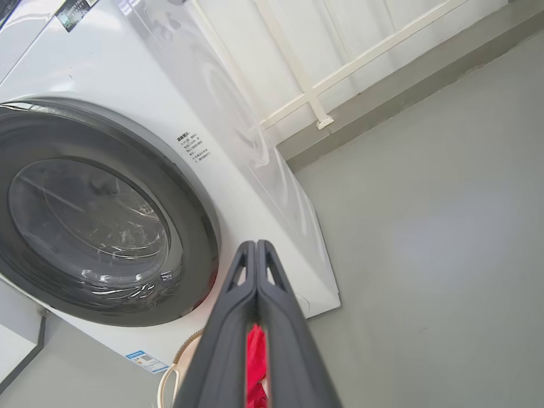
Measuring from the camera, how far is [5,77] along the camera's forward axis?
0.341m

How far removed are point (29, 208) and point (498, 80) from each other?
1.295 metres

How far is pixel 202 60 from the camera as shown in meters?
0.542

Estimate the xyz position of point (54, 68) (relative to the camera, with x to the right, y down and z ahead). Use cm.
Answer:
(-29.3, -18.3, 33.7)

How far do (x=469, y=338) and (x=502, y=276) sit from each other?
0.402ft

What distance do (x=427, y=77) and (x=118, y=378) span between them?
1.492 metres

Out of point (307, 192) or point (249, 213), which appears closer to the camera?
point (249, 213)

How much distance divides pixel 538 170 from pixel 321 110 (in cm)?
74.0

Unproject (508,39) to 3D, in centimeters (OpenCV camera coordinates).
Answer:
(82.3, -57.4, 99.8)

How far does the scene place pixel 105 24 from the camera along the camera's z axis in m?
0.315

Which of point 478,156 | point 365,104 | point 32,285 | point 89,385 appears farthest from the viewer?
point 365,104

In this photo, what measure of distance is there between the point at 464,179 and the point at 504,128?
0.642 ft

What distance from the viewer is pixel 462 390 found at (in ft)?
1.303

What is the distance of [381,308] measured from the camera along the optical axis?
1.828 feet

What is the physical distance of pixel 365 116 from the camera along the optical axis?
111.0 centimetres

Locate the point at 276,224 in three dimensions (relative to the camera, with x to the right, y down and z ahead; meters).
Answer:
(0.005, 0.036, 0.477)

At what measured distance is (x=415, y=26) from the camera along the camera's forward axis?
41.53 inches

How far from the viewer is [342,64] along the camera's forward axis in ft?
3.826

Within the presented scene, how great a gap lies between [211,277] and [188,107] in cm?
28.5

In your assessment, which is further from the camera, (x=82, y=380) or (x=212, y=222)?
(x=82, y=380)

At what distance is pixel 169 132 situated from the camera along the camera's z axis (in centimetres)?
38.9

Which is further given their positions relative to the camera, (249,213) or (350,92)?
(350,92)

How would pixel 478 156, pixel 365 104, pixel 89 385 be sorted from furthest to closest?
pixel 365 104 → pixel 89 385 → pixel 478 156
